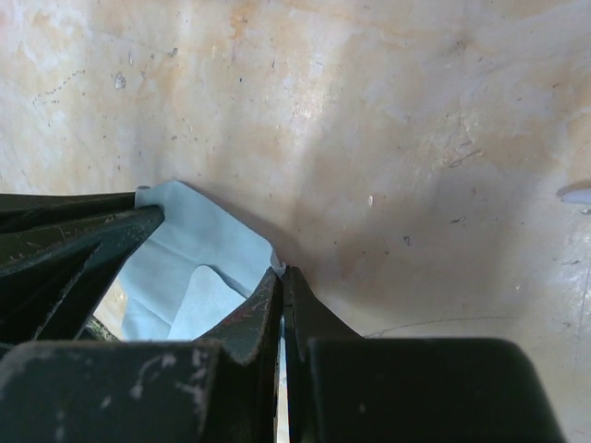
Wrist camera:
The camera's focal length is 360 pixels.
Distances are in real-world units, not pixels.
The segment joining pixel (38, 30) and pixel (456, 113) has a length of 245mm.
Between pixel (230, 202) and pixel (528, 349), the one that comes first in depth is pixel (528, 349).
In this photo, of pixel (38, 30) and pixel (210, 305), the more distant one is pixel (38, 30).
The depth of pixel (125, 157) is 197mm.
